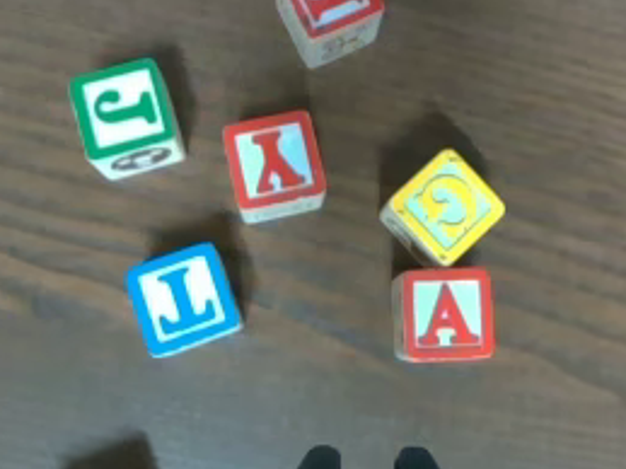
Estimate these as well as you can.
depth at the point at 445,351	26 cm
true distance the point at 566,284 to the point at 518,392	5 cm
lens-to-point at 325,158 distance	30 cm
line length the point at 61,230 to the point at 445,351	14 cm
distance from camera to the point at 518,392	29 cm
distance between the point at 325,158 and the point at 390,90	4 cm
